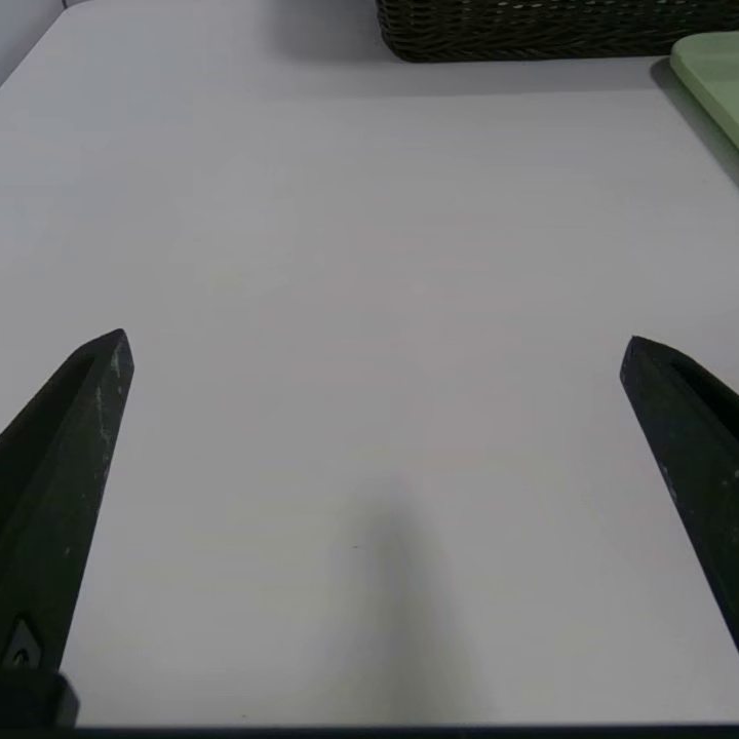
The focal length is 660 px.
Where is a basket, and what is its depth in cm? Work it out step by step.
Pixel: (435, 29)
Opposite edges: (382, 30), (712, 30)
Span in the image = 712 − 382 = 330 px
Physical span ≈ 20.6 cm
Depth = focal length × physical span / span in the image = 660 × 20.6 / 330 = 41.2 cm
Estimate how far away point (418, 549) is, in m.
0.190
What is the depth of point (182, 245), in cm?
29.9
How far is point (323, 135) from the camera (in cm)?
36.6
